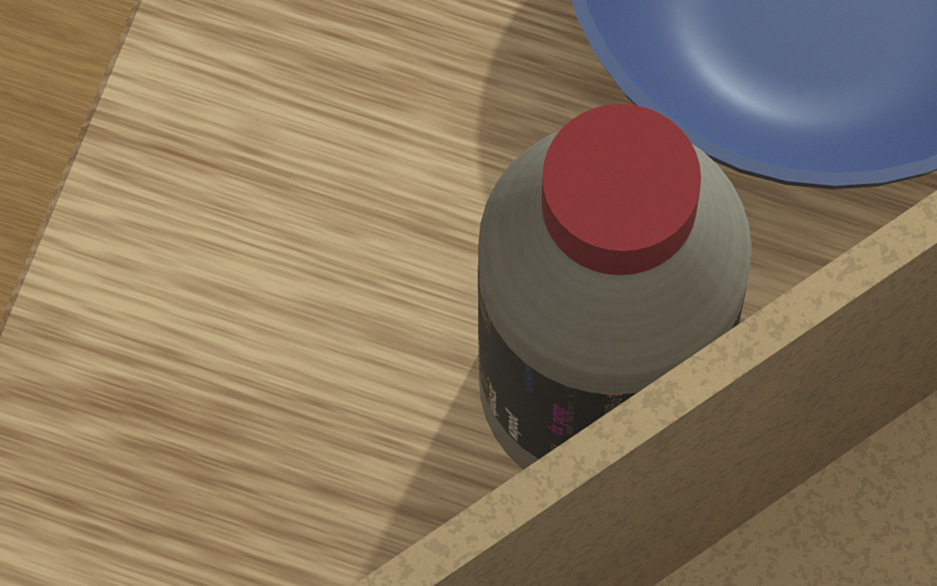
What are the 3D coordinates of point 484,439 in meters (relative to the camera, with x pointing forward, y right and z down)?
(0.744, 0.004, 0.032)

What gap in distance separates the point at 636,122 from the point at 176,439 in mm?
155

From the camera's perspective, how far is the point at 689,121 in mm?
753

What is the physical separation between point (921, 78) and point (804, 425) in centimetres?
11.5

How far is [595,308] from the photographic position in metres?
0.653

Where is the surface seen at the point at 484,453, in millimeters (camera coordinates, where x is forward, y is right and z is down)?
(743, 4, 35)

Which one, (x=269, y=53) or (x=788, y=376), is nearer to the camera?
(x=788, y=376)

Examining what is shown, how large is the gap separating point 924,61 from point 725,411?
163 millimetres

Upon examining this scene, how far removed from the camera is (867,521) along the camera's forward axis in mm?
734

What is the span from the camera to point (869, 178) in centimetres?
73.2

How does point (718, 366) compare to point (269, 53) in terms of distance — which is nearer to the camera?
point (718, 366)

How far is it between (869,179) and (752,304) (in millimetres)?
42

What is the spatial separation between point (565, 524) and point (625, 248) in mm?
53

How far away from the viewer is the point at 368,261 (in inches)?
29.88

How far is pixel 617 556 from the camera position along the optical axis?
2.241ft

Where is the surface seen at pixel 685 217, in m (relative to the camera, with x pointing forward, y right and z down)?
(0.635, 0.041, -0.014)

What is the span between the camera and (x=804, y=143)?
2.492ft

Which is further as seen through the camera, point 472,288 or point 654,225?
point 472,288

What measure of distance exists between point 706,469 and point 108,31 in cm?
101.4

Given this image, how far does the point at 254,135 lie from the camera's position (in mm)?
770

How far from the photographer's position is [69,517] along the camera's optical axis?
738 millimetres
